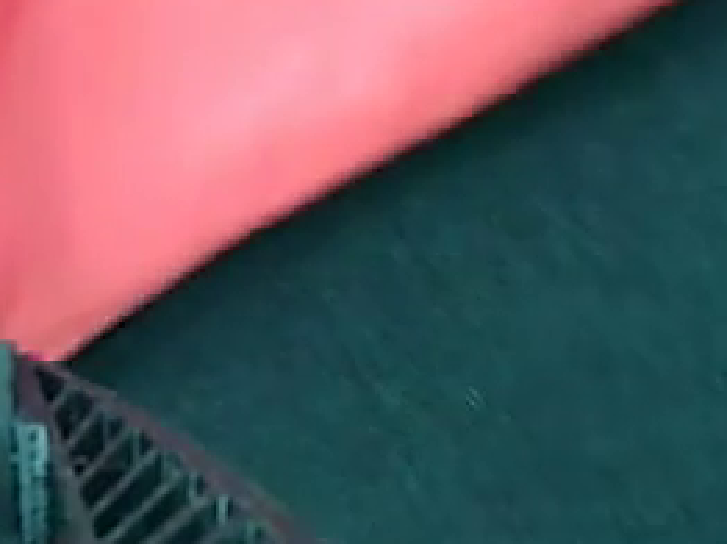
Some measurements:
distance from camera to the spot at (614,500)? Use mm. Roughly 202mm.
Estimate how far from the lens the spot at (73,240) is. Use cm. That's 15.8cm.
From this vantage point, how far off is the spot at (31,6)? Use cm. 15.3cm.
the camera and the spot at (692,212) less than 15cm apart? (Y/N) N
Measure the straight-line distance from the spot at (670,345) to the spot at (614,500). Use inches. Straight line: 1.0in.
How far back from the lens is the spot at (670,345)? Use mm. Maybe 194mm.
